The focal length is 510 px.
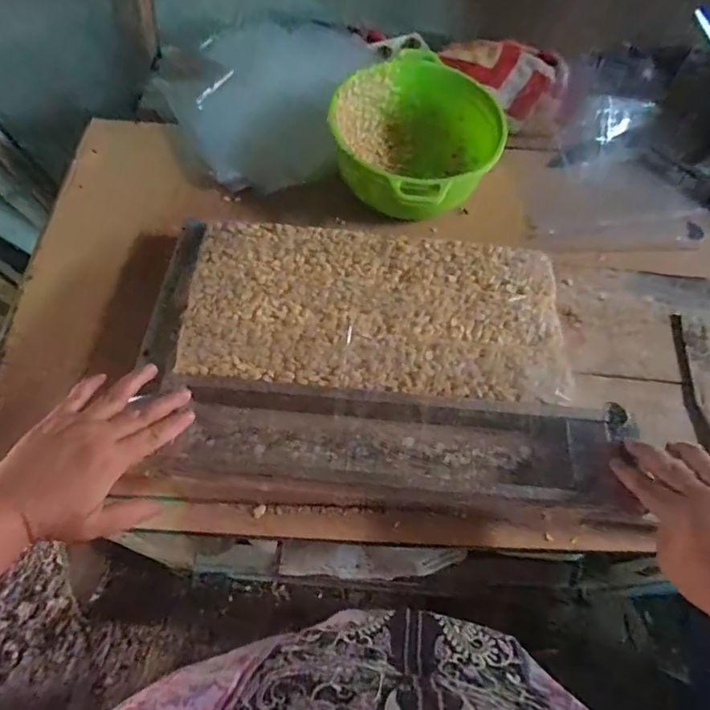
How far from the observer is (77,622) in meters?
1.18

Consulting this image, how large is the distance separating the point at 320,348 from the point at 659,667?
1.09m

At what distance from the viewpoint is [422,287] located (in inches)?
20.46

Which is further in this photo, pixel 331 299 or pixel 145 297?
pixel 145 297

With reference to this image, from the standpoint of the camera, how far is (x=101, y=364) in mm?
561

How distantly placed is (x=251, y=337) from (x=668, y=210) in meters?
0.58

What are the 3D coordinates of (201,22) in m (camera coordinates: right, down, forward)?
(-0.232, -0.503, 0.768)

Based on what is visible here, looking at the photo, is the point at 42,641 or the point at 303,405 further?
the point at 42,641

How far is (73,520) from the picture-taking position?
1.208ft

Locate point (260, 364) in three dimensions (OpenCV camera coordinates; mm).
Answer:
(-87, 8, 467)

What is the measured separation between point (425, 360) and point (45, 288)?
44.5 cm

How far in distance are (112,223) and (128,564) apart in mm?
924

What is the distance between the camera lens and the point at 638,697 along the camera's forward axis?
1.06 meters

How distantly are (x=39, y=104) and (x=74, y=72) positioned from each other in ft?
0.31

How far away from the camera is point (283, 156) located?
2.167 feet

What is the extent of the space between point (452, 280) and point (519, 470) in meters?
0.20

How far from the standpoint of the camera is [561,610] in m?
1.19

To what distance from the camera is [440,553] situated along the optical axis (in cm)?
107.8

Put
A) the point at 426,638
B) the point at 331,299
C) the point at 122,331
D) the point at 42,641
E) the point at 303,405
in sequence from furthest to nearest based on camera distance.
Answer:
the point at 42,641 → the point at 122,331 → the point at 331,299 → the point at 303,405 → the point at 426,638

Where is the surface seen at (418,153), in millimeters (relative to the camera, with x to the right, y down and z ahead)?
(90, -284, 717)

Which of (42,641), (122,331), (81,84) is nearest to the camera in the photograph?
(122,331)

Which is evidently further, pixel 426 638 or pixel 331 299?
pixel 331 299

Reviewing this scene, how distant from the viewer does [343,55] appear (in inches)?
30.79
